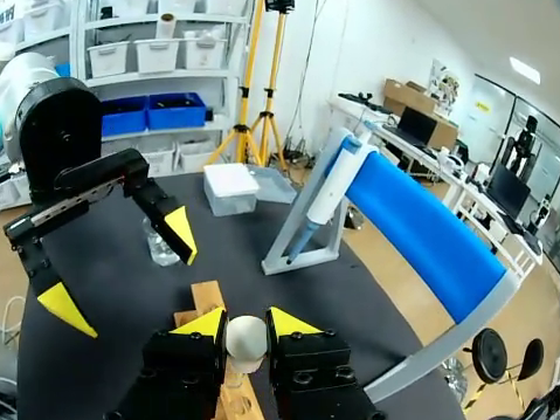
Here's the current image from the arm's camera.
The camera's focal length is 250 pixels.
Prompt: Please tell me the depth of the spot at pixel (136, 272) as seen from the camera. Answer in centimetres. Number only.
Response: 37.9

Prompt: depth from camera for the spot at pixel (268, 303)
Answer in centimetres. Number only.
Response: 39.3

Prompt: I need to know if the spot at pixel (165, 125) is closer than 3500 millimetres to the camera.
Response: Yes

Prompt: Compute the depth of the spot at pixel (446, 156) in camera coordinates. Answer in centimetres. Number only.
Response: 145.5

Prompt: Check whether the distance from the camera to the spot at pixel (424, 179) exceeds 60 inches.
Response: Yes

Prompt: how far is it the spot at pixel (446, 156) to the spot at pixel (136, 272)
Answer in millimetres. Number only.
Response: 1885

